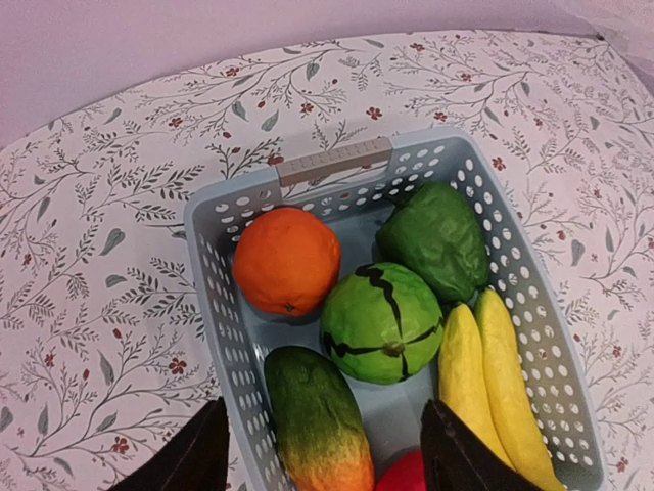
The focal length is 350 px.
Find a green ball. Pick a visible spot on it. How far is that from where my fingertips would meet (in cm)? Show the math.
Where the fingertips would meet: pixel (325, 417), depth ≈ 9.4 cm
Green ball: pixel (382, 316), depth ≈ 18.7 cm
Ahead = object depth − fingertip depth = 18.7 − 9.4 = 9.3 cm
Right of the fingertips ≈ 3.2 cm
Down from the fingertips ≈ -1.0 cm
Total distance = √(ahead² + right² + down²) = √(9.3² + 3.2² + (-1.0)²) = 9.9 cm
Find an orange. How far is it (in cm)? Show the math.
Location: (287, 261)
Opposite edges: (280, 313), (294, 208)
Span in the image = √((294 − 280)² + (313 − 208)²) = 106 px
Actual span ≈ 7.0 cm
Depth = focal length × actual span / span in the image = 350 × 7.0 / 106 = 23.1 cm
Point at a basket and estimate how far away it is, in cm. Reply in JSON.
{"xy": [439, 153], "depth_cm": 25.1}
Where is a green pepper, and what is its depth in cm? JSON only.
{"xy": [432, 235], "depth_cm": 22.5}
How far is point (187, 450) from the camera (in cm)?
6.5
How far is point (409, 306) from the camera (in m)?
0.191
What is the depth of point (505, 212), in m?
0.217
